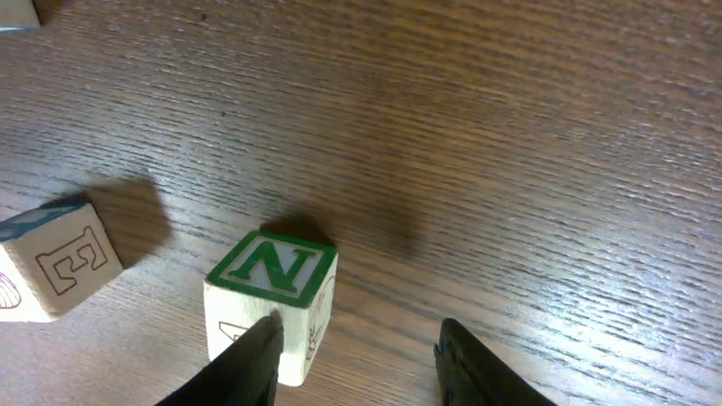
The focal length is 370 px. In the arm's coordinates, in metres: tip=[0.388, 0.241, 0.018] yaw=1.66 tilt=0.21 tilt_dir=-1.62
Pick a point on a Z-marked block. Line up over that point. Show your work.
Z-marked block: pixel (59, 259)
Spot straight below the gripper: (374, 278)
Error right in the picture ≈ -0.103 m
Error up in the picture ≈ 0.005 m
Picture right, in the arm's axes = (cos(yaw), sin(yaw)) = (cos(1.66), sin(1.66)) = (-0.089, 0.996)
Picture up, in the arm's axes = (-sin(yaw), cos(yaw)) = (-0.996, -0.089)
Move = error right * picture right + error up * picture up = -0.103 * (-0.089, 0.996) + 0.005 * (-0.996, -0.089) = (0.004, -0.103) m
New position = tip + move = (0.388, 0.241) + (0.004, -0.103) = (0.392, 0.138) m
Distance to move = sqrt(0.004^2 + (-0.103)^2) = 0.103 m
Already lined up (within 0.02 m)? 0.103 >= 0.02, so no
